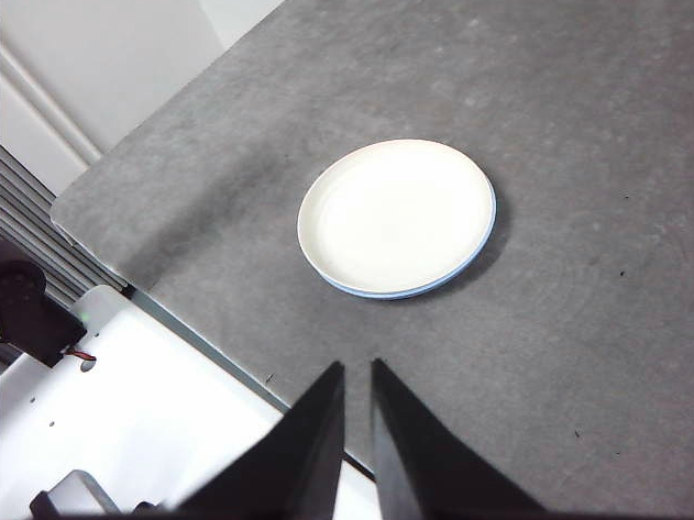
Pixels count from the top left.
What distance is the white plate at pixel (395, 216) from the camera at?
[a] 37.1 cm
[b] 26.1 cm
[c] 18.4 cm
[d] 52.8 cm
[d]
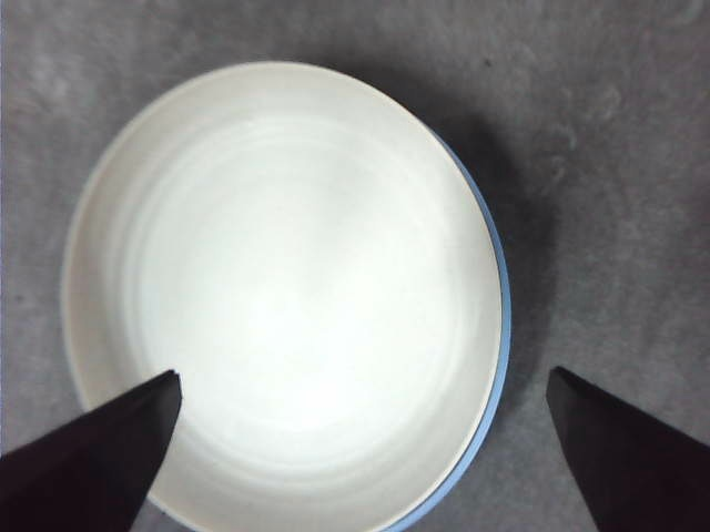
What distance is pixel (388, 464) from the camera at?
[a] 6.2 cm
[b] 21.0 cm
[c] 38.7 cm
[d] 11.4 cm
[b]
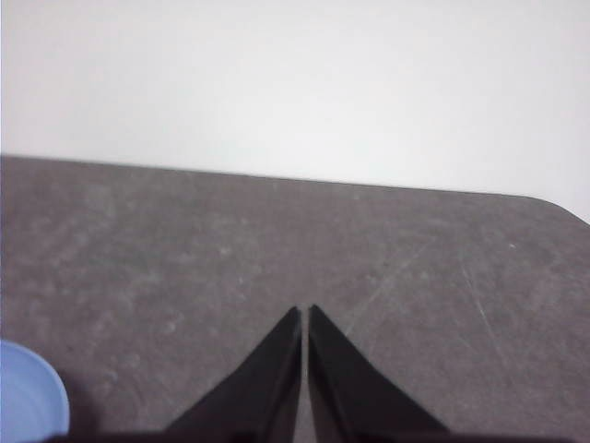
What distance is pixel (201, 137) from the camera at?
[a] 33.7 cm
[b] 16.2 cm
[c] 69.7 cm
[c]
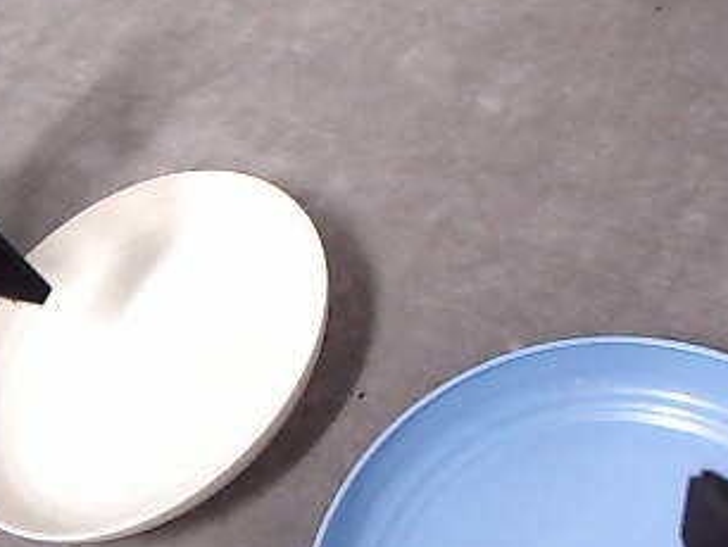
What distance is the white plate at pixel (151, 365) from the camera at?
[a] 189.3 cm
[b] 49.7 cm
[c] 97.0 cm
[b]
